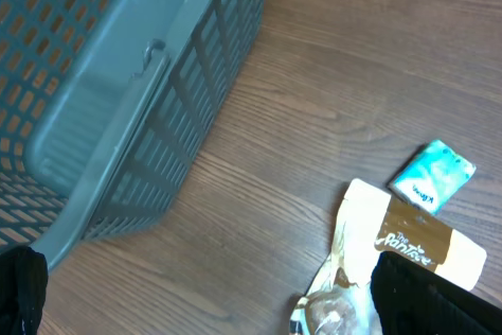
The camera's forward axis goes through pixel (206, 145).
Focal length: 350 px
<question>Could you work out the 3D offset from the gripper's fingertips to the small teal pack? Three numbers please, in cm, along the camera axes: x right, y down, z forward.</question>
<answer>[25.9, -0.5, 28.2]</answer>
